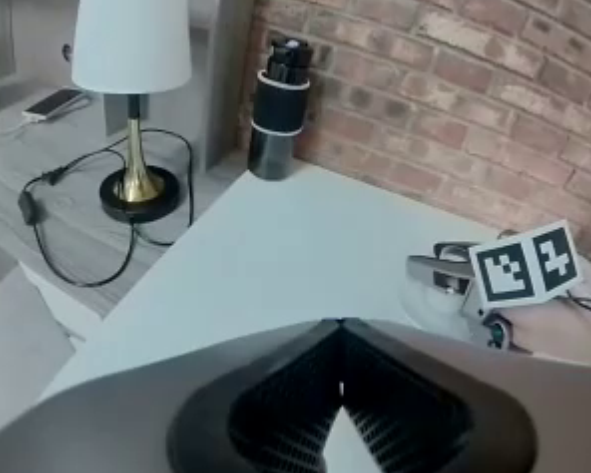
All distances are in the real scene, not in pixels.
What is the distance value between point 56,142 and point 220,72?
39.5 cm

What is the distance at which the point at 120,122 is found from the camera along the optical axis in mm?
612

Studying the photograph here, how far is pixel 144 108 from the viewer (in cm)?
66.2

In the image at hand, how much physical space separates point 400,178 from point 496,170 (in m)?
0.202

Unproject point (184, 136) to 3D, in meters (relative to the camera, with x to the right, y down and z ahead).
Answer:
(-0.263, -0.224, 0.666)

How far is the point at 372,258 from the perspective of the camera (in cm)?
47.3

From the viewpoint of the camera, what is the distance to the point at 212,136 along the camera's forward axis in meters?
0.552

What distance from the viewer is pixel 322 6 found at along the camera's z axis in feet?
1.433

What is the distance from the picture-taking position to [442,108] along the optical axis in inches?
18.96

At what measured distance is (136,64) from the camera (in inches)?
11.39

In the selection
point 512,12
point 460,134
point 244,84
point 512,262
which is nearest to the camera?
point 512,262

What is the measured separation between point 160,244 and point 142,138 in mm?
319

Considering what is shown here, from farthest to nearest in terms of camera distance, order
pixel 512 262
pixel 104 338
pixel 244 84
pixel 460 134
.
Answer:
pixel 244 84, pixel 460 134, pixel 104 338, pixel 512 262

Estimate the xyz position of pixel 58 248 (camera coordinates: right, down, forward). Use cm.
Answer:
(-33.5, 2.9, 38.7)

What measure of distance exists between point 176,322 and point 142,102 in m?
0.565

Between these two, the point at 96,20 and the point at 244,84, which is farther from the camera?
the point at 244,84

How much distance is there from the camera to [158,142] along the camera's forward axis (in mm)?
617

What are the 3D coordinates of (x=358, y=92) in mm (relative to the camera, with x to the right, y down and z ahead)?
(116, -270, 517)

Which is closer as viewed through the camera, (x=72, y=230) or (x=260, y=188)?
(x=72, y=230)

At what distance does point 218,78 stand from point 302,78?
0.153 m

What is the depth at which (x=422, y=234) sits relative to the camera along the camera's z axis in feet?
1.771

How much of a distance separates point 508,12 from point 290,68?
0.387m

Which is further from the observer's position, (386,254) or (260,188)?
(260,188)
